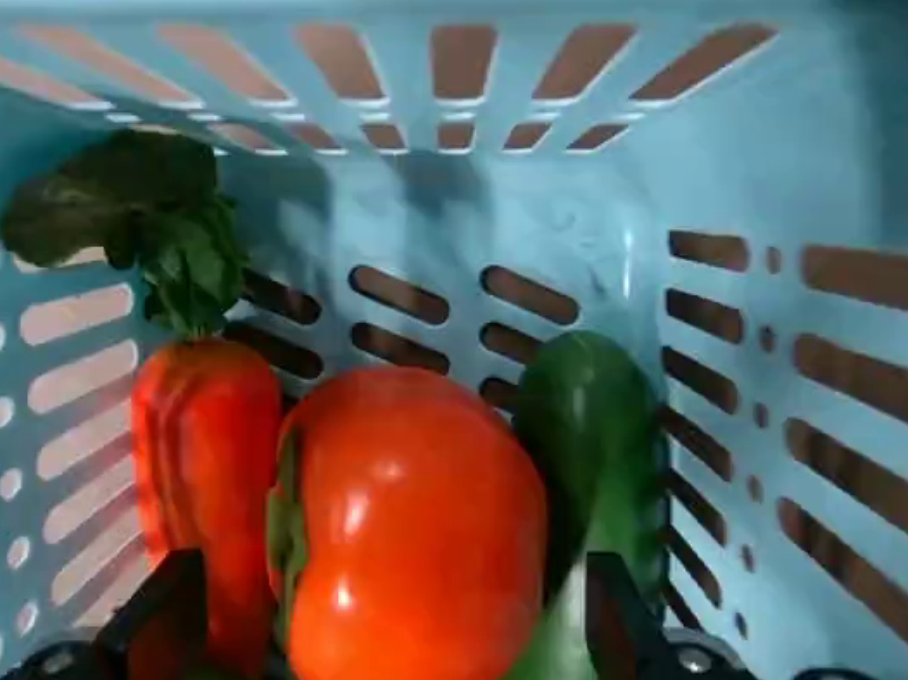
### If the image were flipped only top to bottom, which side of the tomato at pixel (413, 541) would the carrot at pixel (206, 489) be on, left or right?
Left

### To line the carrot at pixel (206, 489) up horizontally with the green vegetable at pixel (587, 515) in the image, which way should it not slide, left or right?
Left

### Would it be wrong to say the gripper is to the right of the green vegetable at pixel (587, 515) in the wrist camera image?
Yes

